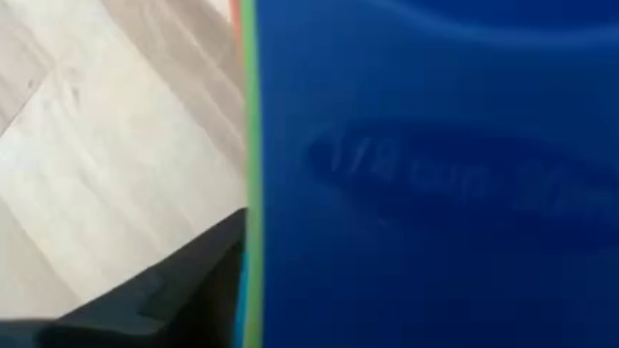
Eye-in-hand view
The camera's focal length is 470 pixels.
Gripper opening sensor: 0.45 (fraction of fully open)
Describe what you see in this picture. A close-up of a dark blue measuring cup with green, orange and light blue edges showing beside it, above a pale wood-look surface, with a black gripper part at the lower left.
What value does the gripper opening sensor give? The gripper opening sensor reads 0.45 of fully open.
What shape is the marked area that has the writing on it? It is a long oval.
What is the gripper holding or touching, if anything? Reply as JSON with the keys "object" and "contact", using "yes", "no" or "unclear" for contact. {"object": "dark blue measuring cup with other coloured pieces beside it", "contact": "unclear"}
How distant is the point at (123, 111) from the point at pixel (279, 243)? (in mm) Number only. 96
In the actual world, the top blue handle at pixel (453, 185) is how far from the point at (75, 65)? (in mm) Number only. 125
